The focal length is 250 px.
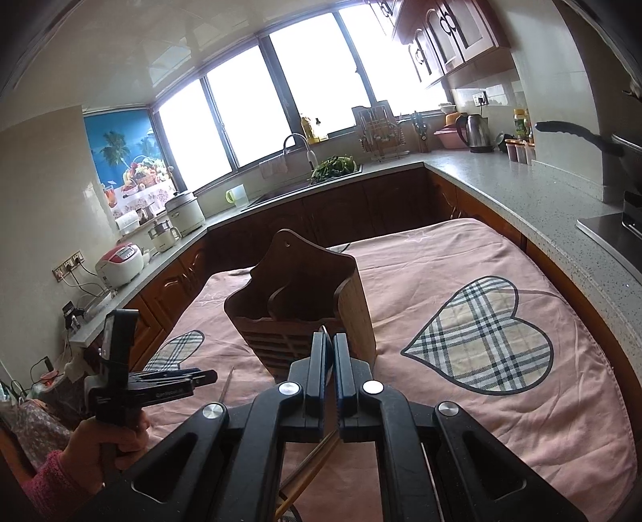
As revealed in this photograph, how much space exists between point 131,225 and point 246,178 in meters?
1.031

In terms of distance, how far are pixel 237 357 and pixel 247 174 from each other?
1.838m

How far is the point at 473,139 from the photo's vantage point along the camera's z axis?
3.401 feet

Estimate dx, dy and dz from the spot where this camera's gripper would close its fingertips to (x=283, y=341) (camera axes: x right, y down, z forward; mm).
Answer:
(-49, 36, 136)

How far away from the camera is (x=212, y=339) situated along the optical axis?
1.494 feet

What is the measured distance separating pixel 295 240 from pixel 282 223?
124.4 cm

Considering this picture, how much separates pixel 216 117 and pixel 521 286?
8.099ft

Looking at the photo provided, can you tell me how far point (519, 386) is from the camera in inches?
7.16

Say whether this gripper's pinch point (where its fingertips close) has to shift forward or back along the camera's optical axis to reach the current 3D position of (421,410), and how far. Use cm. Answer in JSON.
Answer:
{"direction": "back", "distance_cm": 5.9}

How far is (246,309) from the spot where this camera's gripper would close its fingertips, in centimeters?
18.9

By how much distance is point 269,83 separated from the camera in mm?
1603

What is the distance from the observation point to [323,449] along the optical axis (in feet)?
0.705

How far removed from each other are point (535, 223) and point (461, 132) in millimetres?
1105

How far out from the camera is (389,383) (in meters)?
0.266

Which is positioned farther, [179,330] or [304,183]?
[304,183]

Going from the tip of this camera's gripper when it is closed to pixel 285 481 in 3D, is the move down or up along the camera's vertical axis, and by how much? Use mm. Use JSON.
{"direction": "down", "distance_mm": 175}

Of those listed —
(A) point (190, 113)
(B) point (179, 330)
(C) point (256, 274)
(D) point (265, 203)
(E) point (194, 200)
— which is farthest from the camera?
(A) point (190, 113)

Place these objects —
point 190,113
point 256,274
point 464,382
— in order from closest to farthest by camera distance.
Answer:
point 464,382
point 256,274
point 190,113

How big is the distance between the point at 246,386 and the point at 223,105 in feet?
7.807

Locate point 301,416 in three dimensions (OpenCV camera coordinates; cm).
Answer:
(-0.8, 4.6, 7.1)

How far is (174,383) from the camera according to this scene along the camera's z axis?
0.664 feet

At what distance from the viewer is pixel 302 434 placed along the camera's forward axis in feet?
0.221

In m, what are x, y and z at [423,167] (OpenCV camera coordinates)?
(0.514, -0.572, 1.148)

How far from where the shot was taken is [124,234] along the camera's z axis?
4.448 feet

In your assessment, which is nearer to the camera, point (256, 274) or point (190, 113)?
point (256, 274)

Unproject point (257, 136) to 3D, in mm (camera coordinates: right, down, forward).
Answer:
(-610, -1227, 1882)
